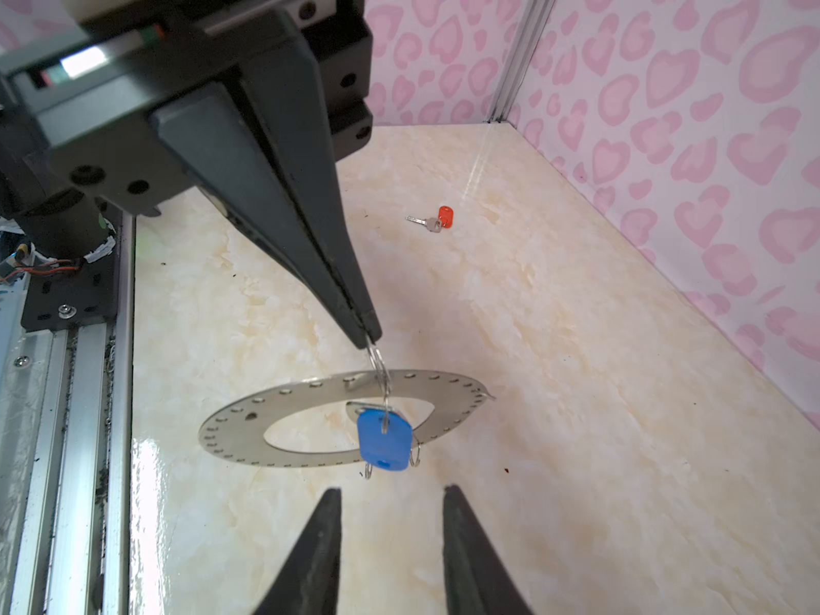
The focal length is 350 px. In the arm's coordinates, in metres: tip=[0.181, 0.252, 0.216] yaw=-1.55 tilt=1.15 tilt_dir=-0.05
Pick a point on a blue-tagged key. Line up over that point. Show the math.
Blue-tagged key: at (384, 439)
Where the gripper would land: (344, 567)
Gap right in the picture ≈ 0.005 m
Gap up in the picture ≈ 0.029 m
Picture right, in the arm's axes = (cos(yaw), sin(yaw)) = (cos(-1.55), sin(-1.55)) = (0.021, -1.000)
Picture up, in the arm's axes = (-sin(yaw), cos(yaw)) = (1.000, 0.021)
Move = gap right · picture right + gap up · picture up = 0.005 · (0.021, -1.000) + 0.029 · (1.000, 0.021) = (0.029, -0.004) m
Target = tip + move = (0.181, 0.252) + (0.029, -0.004) = (0.210, 0.248) m
Length of the move = √(0.029² + (-0.004)²) = 0.029 m
Already lined up (within 0.02 m)? 0.029 ≥ 0.02, so no
